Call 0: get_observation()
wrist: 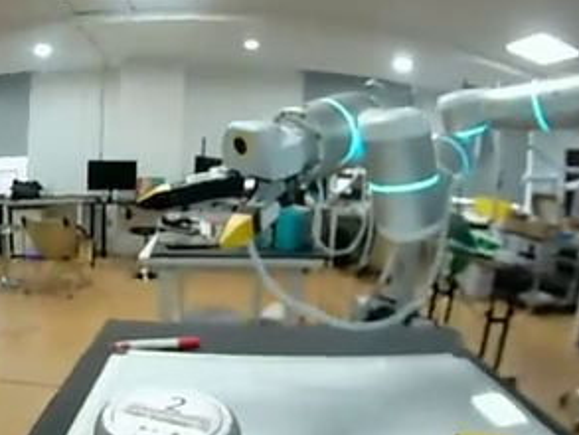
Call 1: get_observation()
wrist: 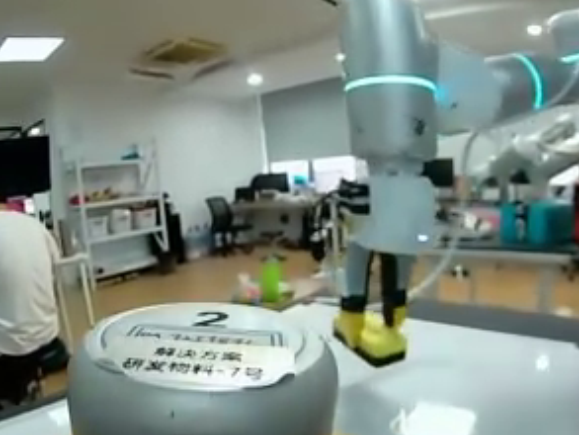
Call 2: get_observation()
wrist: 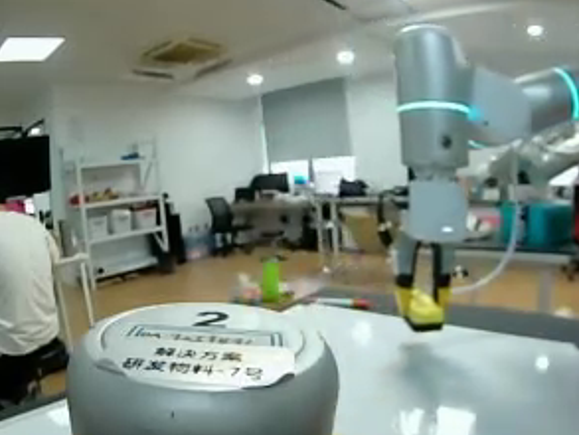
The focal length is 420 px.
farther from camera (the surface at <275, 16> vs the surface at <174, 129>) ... The surface at <174, 129>.
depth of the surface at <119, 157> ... 5.06 meters.
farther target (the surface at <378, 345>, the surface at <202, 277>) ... The surface at <202, 277>.
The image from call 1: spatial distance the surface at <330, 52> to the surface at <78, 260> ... 3.98 meters.
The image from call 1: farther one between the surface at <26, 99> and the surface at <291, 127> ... The surface at <291, 127>.
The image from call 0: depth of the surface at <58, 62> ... 4.38 meters.
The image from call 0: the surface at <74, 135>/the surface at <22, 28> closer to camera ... The surface at <22, 28>.
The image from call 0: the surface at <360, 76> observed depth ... 5.38 meters.
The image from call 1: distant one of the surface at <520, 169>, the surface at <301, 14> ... The surface at <301, 14>.
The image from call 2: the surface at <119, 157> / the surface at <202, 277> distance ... 1.96 meters.
